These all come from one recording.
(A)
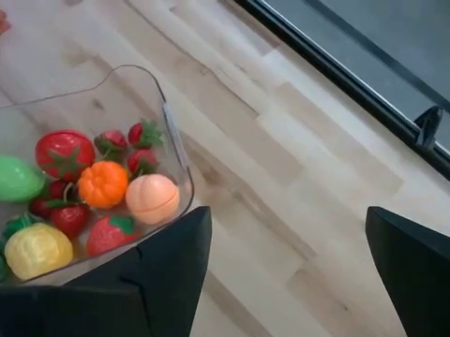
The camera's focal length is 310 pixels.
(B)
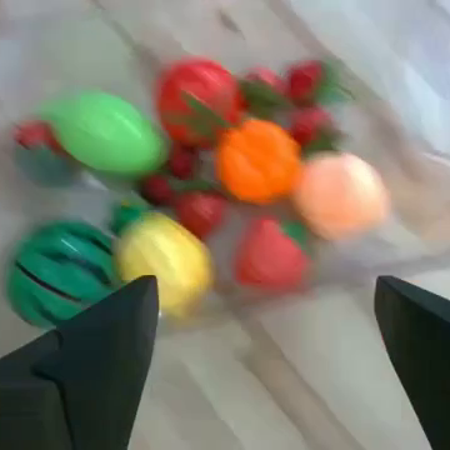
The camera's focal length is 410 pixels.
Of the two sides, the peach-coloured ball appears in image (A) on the left.
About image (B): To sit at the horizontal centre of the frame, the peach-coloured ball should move left.
